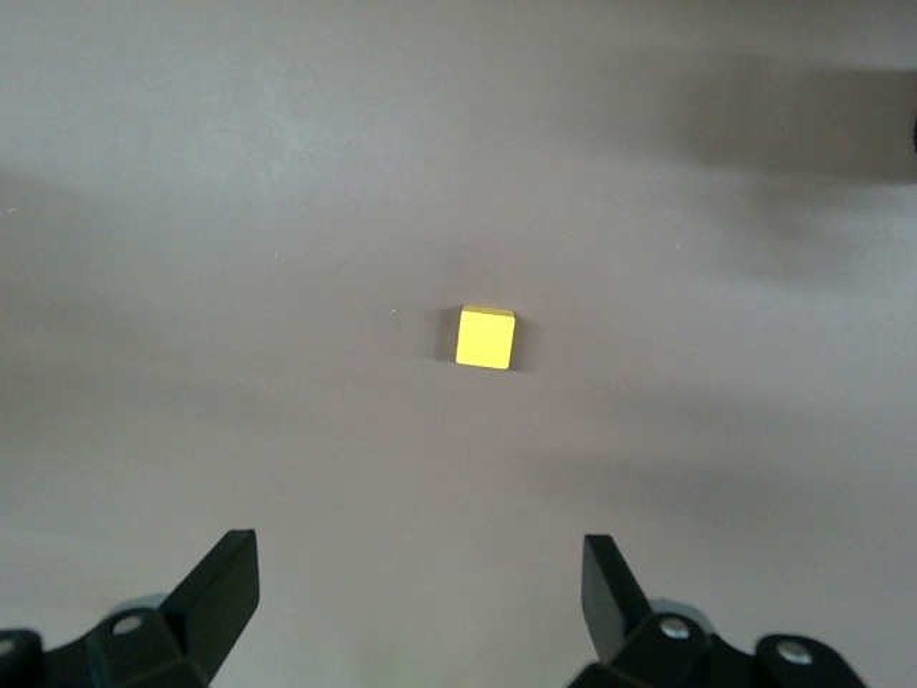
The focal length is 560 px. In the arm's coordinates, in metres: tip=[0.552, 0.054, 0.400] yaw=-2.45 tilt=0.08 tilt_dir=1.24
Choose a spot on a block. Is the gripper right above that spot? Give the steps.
Block: at (486, 340)
Going straight down, the gripper lands at: (474, 348)
Offset right in the picture ≈ 0.011 m
Offset up in the picture ≈ 0.008 m
Picture right, in the arm's axes = (cos(yaw), sin(yaw)) = (cos(-2.45), sin(-2.45)) = (-0.770, -0.638)
Picture up, in the arm's axes = (-sin(yaw), cos(yaw)) = (0.638, -0.770)
Move = offset right × picture right + offset up × picture up = 0.011 × (-0.770, -0.638) + 0.008 × (0.638, -0.770) = (-0.003, -0.013) m
Goal = tip + move = (0.552, 0.054) + (-0.003, -0.013) = (0.549, 0.041) m
Length of the move = √((-0.003)² + (-0.013)²) = 0.013 m
Lined up (within 0.02 m)? 0.013 < 0.02, so yes
